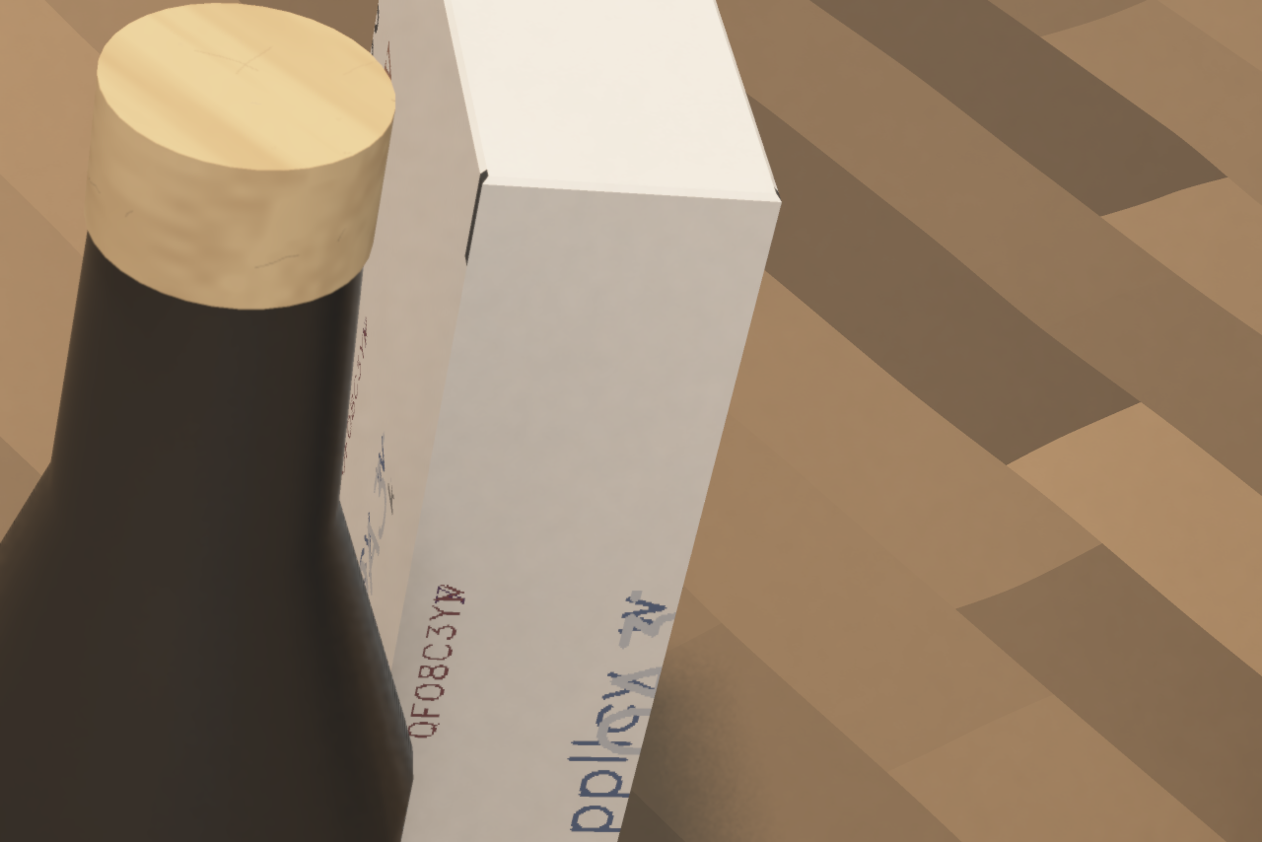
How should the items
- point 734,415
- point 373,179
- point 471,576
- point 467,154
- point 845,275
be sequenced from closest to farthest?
point 373,179, point 467,154, point 471,576, point 734,415, point 845,275

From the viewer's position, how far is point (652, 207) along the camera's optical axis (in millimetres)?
431

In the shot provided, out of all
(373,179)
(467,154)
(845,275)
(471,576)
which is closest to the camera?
(373,179)

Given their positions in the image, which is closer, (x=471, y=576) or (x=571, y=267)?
(x=571, y=267)

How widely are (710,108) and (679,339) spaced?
32 millimetres

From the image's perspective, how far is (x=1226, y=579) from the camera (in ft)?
2.201

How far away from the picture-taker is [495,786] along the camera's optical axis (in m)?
0.496

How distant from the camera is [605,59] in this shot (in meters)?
0.452

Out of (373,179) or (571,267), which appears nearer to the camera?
(373,179)

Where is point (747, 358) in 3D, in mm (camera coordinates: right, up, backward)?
(25, 13, -700)

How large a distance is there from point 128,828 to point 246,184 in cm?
8.0

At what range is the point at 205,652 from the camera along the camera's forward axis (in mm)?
352

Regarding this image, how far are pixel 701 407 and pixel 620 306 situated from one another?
0.073ft

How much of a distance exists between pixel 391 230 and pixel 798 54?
1.063 ft

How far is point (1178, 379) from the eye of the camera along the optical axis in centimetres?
72.4

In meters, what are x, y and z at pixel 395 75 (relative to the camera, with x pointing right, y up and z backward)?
(-0.036, 0.052, -0.495)

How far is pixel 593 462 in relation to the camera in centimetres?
45.8

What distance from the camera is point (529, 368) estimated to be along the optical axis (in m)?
0.445

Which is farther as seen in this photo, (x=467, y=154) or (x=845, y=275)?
(x=845, y=275)

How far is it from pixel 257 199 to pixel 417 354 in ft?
0.485

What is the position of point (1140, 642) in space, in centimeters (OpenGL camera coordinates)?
(10.1, -4.4, -65.0)

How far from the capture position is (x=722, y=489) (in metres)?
0.664
